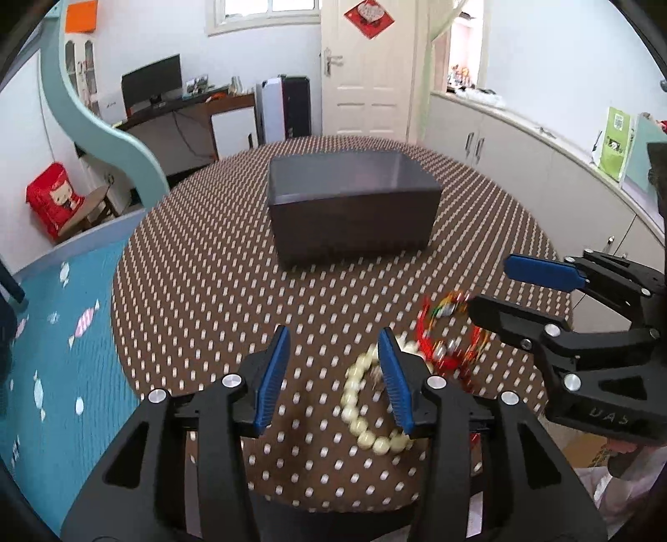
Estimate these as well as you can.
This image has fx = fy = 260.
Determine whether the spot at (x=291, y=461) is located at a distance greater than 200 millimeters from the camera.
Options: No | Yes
No
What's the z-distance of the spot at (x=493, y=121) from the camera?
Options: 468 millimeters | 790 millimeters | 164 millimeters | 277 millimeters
790 millimeters
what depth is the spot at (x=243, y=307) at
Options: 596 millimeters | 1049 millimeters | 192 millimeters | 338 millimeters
192 millimeters
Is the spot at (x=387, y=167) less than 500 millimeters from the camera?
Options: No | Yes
Yes
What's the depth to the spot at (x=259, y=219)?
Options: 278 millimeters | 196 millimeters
278 millimeters
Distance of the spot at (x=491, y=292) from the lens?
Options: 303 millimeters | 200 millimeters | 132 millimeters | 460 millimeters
200 millimeters
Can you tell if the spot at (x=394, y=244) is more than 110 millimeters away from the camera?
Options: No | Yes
Yes
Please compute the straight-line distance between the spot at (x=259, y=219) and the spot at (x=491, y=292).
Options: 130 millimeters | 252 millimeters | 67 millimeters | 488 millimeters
252 millimeters
